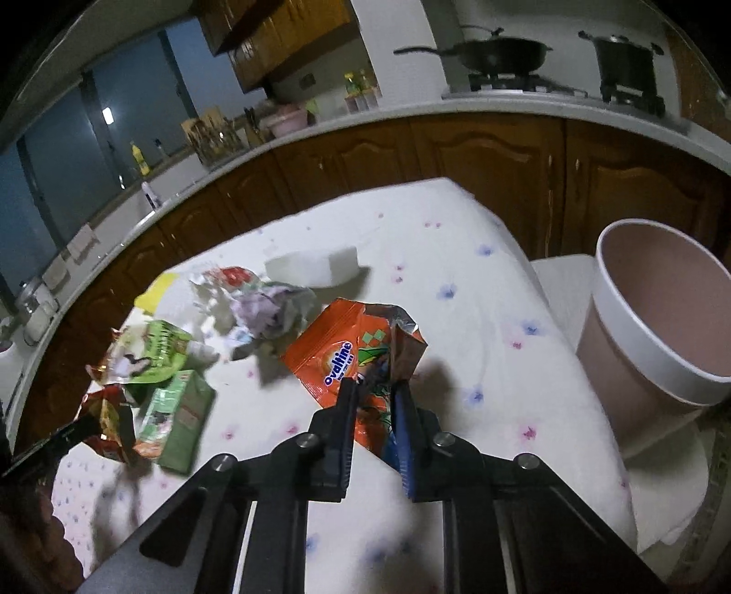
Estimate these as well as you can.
In this image, the depth of pixel (278, 191) is roughly 1370 mm.
In this image, the depth of pixel (271, 349) is roughly 227 mm.
In this image, the depth of pixel (246, 403) is roughly 201 mm.
In this image, the depth of pixel (489, 102) is roughly 492 mm.
In this image, the depth of pixel (522, 194) is roughly 619 mm.
In this image, the depth of pixel (554, 377) is roughly 146 mm.
The camera sees pixel (341, 445) at a depth of 75 mm.
Pixel (554, 377) and pixel (278, 191) are 1542 mm apart.
